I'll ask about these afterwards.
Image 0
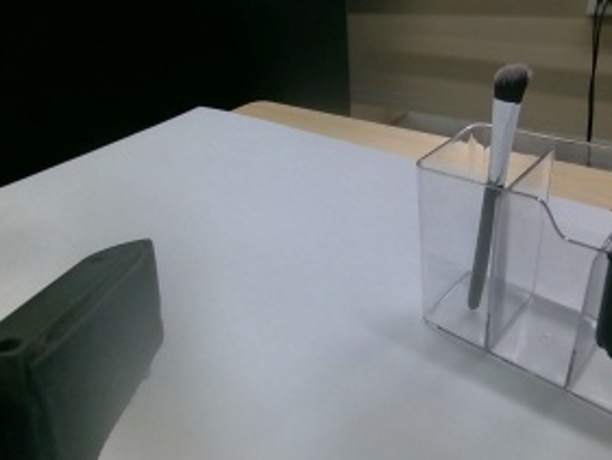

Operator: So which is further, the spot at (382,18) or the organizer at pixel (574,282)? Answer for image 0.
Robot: The spot at (382,18)
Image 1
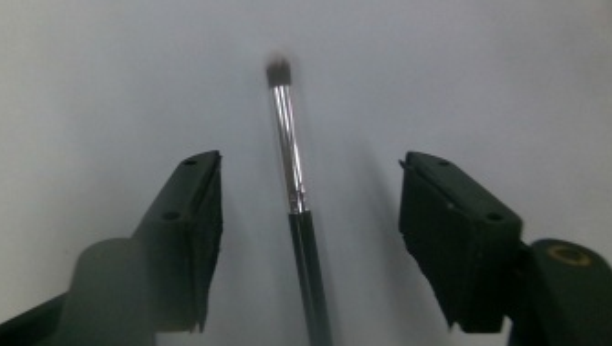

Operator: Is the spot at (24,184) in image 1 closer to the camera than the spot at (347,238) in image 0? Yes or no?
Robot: Yes
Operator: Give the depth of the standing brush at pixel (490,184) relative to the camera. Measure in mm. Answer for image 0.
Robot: 194 mm
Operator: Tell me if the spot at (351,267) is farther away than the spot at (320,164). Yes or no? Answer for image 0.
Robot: No
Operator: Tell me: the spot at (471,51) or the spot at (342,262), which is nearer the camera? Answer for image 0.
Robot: The spot at (342,262)
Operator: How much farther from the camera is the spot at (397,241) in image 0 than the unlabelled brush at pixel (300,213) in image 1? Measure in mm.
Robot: 208 mm
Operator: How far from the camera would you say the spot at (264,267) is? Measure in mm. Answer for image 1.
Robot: 135 mm
